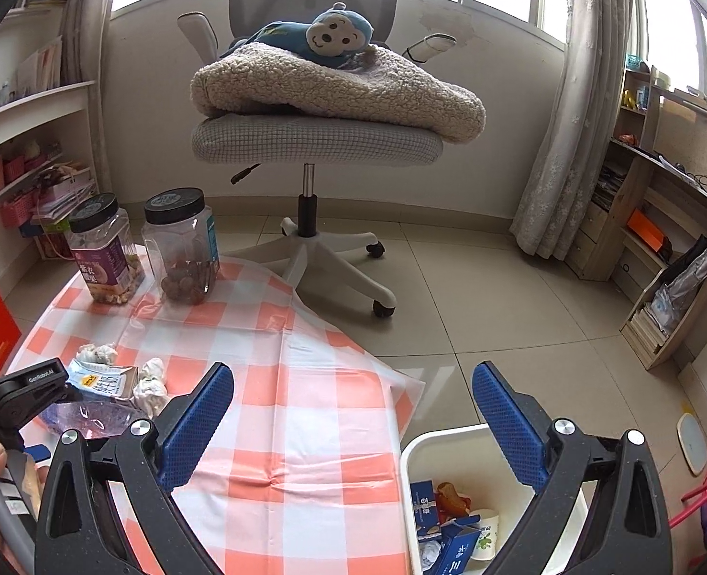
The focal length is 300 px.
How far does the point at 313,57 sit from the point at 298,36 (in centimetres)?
6.0

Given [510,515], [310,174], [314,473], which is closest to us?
[314,473]

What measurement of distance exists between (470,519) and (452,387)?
14.24 inches

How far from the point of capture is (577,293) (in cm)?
104.2

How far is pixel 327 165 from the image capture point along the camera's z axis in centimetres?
116.2

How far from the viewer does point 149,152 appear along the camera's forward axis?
3.214 feet

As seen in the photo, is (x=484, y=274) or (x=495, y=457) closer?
(x=495, y=457)

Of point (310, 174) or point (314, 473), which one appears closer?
point (314, 473)

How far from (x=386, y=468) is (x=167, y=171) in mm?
1372

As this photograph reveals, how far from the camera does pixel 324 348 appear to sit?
37.9 cm

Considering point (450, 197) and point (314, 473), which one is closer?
point (314, 473)

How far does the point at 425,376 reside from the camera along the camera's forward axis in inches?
26.61

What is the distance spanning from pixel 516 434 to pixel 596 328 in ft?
3.99

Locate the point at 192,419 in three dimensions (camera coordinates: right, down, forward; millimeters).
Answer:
(-51, 42, 77)

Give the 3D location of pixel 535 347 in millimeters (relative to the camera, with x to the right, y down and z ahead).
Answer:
(564, 186, 775)

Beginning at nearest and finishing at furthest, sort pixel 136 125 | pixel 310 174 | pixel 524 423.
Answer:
pixel 524 423 → pixel 310 174 → pixel 136 125

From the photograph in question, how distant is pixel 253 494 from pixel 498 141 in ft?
4.75

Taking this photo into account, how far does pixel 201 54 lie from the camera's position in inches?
18.86

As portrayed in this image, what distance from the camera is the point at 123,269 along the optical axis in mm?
369

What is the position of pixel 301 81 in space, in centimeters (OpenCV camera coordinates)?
(-8.1, -31.6, 36.8)

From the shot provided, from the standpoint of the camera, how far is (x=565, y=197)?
3.192 ft

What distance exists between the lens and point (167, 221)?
0.33 metres

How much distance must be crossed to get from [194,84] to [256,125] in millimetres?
145
